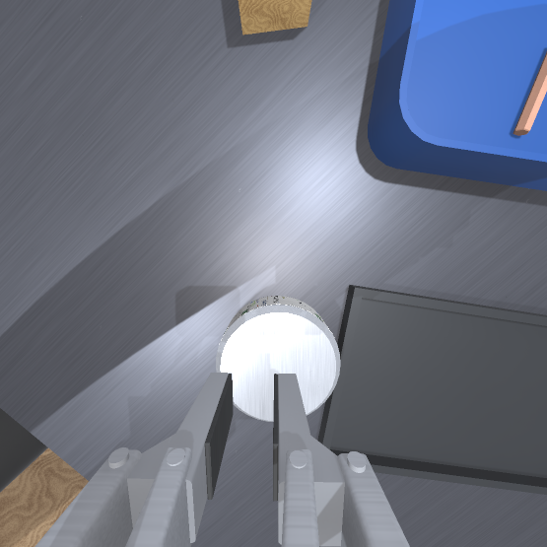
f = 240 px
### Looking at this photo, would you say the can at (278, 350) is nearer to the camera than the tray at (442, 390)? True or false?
True

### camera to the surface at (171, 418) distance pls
198 millimeters

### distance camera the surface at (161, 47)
162 millimeters

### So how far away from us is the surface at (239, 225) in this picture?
178 millimeters

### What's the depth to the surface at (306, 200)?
176 millimeters

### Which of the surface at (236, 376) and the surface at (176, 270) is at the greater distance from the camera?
The surface at (176, 270)

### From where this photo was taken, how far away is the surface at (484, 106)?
167 millimeters

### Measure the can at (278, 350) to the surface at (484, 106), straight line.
223 millimeters

